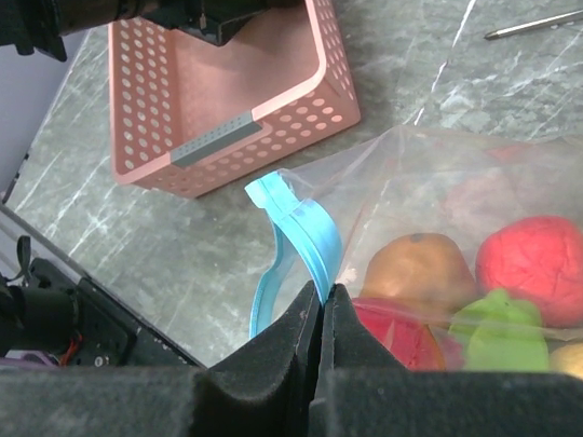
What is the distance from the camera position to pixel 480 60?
1.146 ft

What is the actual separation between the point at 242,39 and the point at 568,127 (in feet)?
1.08

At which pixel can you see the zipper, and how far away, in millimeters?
(303, 240), 128 millimeters

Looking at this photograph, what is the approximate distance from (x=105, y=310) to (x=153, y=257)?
75 millimetres

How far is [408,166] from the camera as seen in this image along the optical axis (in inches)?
13.52

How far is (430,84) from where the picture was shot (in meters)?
0.37

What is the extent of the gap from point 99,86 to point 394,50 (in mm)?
394

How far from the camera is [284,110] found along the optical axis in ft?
1.11

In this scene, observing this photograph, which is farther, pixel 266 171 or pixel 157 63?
pixel 157 63

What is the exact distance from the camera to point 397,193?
1.096ft

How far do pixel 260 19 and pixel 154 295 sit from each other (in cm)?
29.6

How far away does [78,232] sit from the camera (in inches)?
22.21

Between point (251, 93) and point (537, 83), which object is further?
point (251, 93)

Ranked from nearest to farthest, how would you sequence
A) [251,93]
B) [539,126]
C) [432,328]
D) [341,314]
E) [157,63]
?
1. [341,314]
2. [432,328]
3. [539,126]
4. [251,93]
5. [157,63]

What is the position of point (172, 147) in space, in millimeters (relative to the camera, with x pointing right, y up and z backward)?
(-116, 70, -481)

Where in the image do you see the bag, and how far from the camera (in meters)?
(525, 175), 0.293 meters

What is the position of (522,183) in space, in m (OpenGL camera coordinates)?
(0.150, 0.023, -0.290)

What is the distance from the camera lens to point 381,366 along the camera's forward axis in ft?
0.26

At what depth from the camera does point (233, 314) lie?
41.5cm
